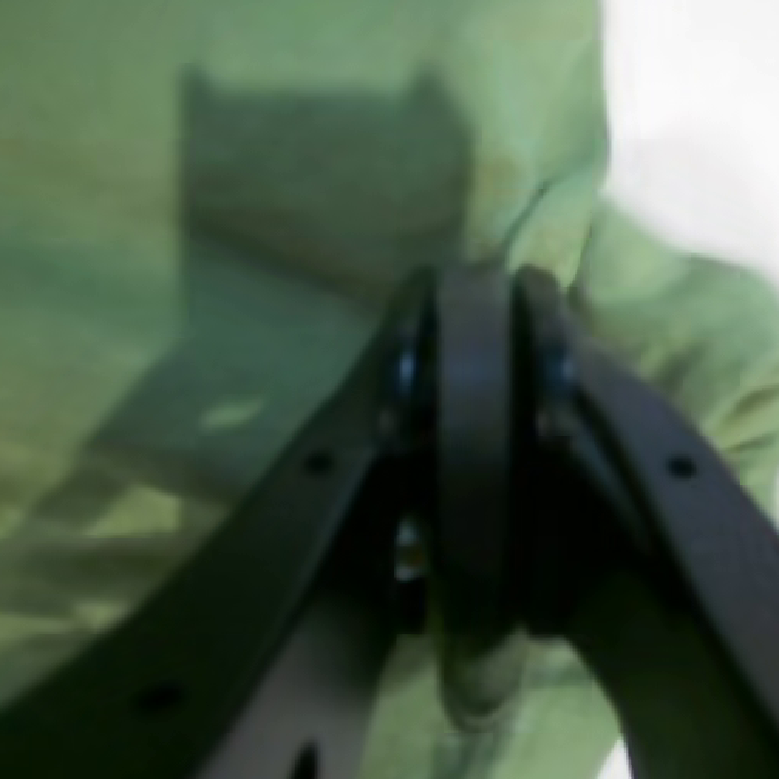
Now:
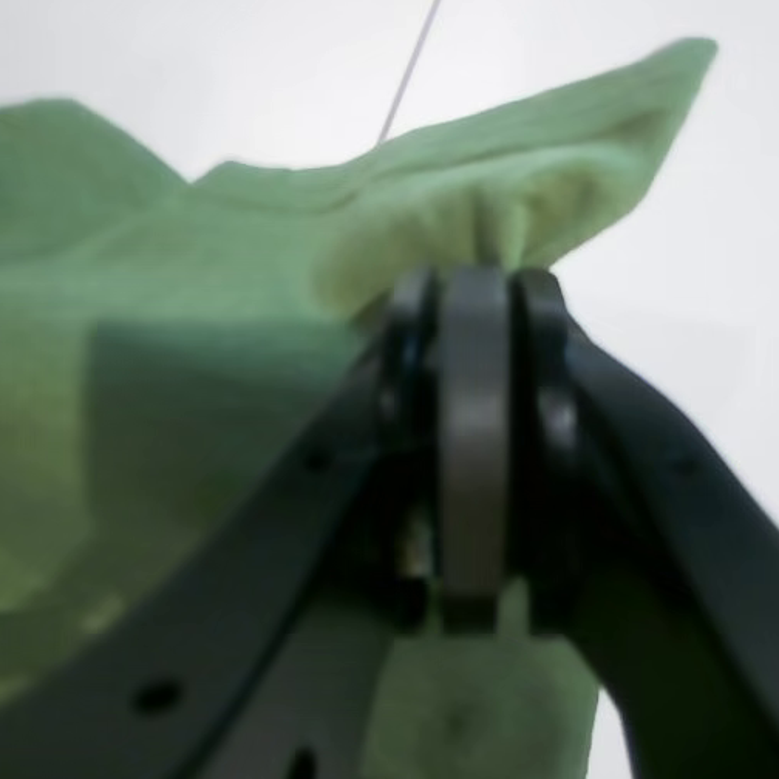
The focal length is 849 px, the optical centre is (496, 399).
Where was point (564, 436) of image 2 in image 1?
on the gripper
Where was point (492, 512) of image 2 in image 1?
on the gripper
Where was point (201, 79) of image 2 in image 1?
out of view
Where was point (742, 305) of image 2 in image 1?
out of view
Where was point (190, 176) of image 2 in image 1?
out of view
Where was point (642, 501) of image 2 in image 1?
on the gripper
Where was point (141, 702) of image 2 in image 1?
on the gripper
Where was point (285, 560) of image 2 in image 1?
on the gripper
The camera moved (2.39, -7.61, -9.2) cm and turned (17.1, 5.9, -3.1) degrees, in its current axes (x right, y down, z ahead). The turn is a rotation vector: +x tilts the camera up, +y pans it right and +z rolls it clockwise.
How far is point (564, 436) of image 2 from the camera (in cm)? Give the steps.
Match in image 1: it moves with the camera, so can't triangulate
Depth ≈ 8.9 cm
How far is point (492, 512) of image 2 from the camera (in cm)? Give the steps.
Match in image 1: it moves with the camera, so can't triangulate
Depth ≈ 9.0 cm
